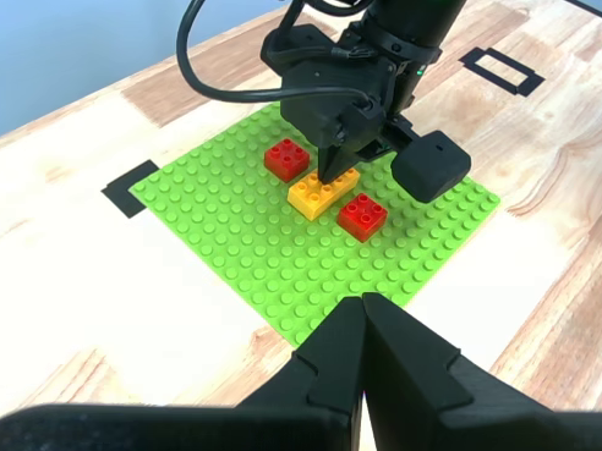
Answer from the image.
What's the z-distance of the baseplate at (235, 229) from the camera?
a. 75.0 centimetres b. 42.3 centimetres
b. 42.3 centimetres
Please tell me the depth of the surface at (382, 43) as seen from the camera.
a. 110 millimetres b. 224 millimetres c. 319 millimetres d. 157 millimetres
c. 319 millimetres
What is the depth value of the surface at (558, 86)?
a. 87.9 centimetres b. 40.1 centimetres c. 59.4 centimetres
c. 59.4 centimetres
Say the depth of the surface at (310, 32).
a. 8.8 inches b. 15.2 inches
b. 15.2 inches
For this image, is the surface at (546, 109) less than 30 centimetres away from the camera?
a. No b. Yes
a. No
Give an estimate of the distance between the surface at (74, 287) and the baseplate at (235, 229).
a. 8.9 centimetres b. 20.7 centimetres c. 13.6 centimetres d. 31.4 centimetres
c. 13.6 centimetres
